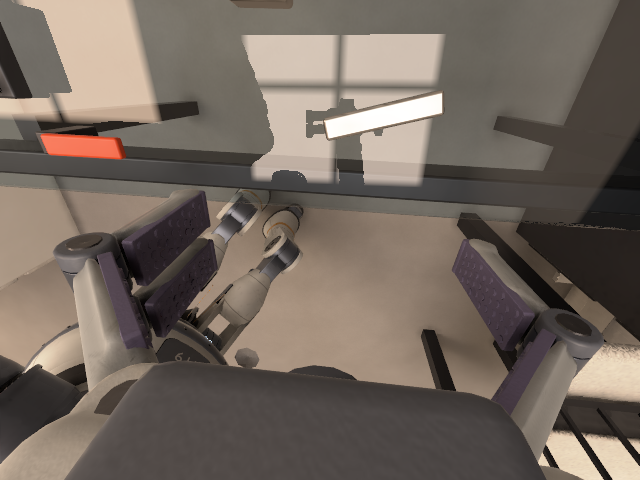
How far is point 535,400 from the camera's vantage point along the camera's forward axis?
60 mm

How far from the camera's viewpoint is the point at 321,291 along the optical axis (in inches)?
54.14

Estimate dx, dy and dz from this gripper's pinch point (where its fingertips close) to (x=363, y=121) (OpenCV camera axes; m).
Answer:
(0.042, -0.132, 0.164)

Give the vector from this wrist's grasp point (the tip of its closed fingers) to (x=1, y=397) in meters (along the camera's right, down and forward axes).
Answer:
(-0.303, 0.145, 0.117)

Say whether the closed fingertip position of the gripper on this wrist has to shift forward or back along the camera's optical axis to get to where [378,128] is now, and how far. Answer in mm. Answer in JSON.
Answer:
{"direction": "forward", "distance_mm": 166}

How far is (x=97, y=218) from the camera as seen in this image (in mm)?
1280

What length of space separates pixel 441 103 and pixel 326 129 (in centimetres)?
12.3

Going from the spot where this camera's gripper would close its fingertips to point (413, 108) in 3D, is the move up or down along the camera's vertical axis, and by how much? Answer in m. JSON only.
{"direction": "up", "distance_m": 0.141}

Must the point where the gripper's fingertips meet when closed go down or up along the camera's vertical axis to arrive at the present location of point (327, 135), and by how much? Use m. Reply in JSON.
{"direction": "up", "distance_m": 0.121}

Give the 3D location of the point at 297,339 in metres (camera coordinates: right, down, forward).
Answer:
(-0.131, 0.581, 1.569)

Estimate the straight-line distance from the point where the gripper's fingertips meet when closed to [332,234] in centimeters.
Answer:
107.6

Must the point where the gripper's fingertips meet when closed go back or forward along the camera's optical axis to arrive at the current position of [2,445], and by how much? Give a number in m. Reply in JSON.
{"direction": "forward", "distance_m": 0.106}

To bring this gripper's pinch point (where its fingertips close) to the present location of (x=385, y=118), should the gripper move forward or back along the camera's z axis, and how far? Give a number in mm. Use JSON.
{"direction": "forward", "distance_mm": 160}

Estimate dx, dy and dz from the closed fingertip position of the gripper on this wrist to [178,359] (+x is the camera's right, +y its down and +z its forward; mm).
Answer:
(-224, 182, 281)

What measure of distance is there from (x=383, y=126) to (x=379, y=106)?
0.021 meters

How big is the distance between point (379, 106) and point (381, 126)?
0.066 feet

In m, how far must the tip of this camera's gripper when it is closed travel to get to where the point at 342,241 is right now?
1.092

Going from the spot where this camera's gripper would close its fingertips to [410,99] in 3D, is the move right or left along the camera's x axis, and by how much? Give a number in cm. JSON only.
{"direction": "right", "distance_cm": 8.9}

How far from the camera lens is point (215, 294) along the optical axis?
1453 millimetres

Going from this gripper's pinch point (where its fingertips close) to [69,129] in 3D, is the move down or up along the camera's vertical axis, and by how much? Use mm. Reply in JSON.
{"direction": "up", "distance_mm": 128}
